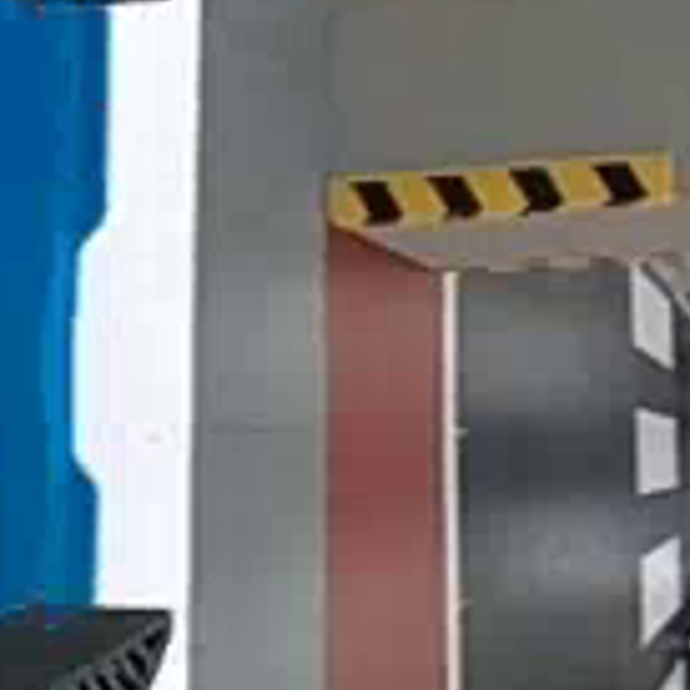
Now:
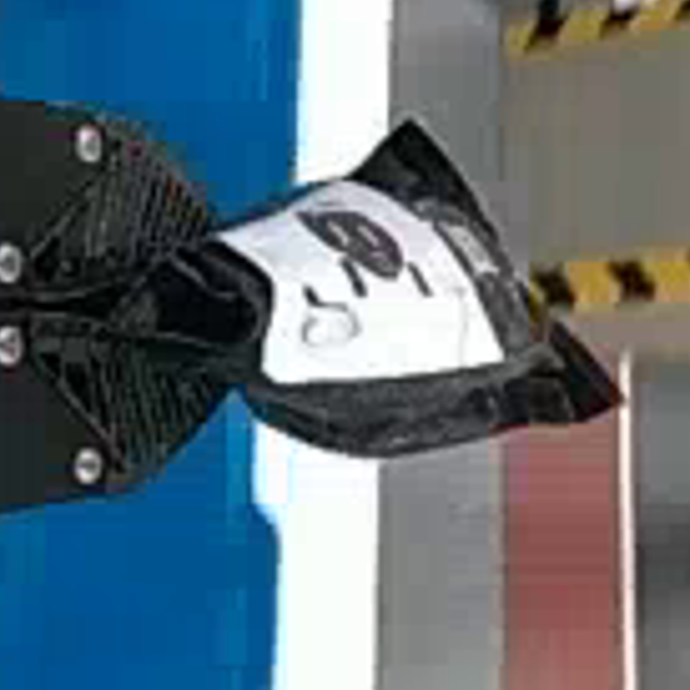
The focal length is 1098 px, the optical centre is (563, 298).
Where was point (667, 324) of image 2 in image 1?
[491, 236]
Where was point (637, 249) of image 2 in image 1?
[459, 165]
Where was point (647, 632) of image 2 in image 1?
[469, 532]
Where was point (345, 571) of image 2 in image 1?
[154, 503]
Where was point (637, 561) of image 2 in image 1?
[460, 465]
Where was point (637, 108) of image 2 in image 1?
[463, 22]
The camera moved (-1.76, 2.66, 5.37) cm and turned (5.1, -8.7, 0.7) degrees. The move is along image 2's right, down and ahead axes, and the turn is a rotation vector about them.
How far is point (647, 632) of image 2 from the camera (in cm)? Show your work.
In image 1: (469, 532)
Lens distortion: small
With the camera's turn undone = (469, 532) rotated by (-5.1, 8.7, -0.7) degrees = (639, 636)
Parallax in x = 639 − 647 = -8 px, too small to triangulate
Depth ≈ 316.8 cm
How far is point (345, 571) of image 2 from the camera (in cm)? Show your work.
In image 1: (154, 503)
Lens distortion: small
With the camera's turn undone = (154, 503) rotated by (-5.1, 8.7, -0.7) degrees = (332, 599)
Parallax in y = 599 − 571 = 28 px
Pixels from centre = 599 − 298 = 301 px
Depth = (focal length × move down − pixels from centre × move ahead) / parallax = (1098 × 2.66 − 301 × 5.37) / 28 = (2920.68 − 1616.37) / 28 = 1304.31 / 28 = 46.6 cm
